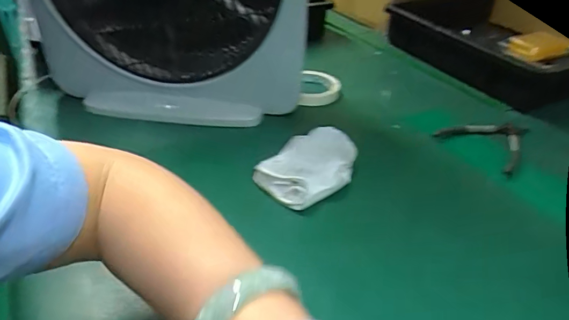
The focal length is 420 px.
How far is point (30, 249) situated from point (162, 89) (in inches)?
15.50

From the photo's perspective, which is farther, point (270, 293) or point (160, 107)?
point (160, 107)

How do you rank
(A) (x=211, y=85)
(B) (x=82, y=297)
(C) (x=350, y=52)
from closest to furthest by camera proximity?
1. (B) (x=82, y=297)
2. (A) (x=211, y=85)
3. (C) (x=350, y=52)

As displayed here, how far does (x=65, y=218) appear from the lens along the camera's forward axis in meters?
0.237

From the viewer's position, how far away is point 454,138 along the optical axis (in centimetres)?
57.3

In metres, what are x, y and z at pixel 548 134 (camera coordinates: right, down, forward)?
(0.373, -0.036, 0.594)

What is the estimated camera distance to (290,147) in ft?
1.703

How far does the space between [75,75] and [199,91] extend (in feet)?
0.584

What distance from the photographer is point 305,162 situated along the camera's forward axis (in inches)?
19.27

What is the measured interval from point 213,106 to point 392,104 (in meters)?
0.282

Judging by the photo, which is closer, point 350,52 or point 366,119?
point 366,119

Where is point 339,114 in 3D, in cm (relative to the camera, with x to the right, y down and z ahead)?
(8.1, -6.7, 62.1)

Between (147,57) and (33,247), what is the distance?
440 mm

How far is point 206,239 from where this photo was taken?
241mm

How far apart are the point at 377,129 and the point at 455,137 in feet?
0.347

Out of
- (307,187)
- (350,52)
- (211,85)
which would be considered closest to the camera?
(307,187)

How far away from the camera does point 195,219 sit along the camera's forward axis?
9.87 inches

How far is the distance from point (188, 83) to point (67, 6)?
179 mm

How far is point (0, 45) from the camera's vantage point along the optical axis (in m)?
0.726

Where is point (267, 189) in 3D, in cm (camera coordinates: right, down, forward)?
(-1.9, 3.2, 46.5)

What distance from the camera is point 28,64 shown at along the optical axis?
0.717 metres

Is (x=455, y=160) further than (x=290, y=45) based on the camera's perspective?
No

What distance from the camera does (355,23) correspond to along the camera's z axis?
0.919 m
